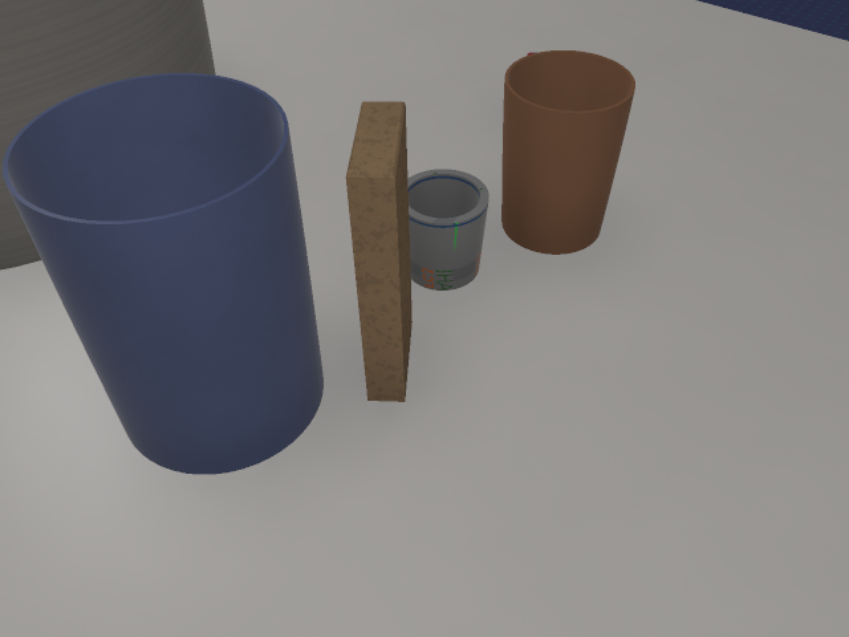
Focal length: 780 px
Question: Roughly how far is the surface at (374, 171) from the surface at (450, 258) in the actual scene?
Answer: 10.9 cm.

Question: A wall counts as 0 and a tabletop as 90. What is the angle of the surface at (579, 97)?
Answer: 2°.

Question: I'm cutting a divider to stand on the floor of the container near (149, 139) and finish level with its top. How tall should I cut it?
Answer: 11.1 cm.

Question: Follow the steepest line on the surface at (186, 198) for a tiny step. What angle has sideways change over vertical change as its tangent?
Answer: 1°.

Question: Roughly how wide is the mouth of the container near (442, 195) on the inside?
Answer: 3.3 cm.

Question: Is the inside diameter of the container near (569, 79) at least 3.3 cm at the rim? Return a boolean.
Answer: True

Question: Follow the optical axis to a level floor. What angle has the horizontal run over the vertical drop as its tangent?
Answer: 45°.

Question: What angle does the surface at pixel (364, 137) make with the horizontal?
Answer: 1°.

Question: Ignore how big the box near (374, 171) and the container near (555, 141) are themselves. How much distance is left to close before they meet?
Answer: 7.0 cm.

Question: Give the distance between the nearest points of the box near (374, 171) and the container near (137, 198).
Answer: 1.7 cm.

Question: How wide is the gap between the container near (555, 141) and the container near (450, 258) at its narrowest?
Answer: 1.7 cm.

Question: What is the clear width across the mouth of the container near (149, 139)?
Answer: 7.9 cm.

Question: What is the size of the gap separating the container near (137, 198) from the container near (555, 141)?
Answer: 11.1 cm.

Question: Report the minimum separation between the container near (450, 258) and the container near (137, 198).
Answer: 5.6 cm.

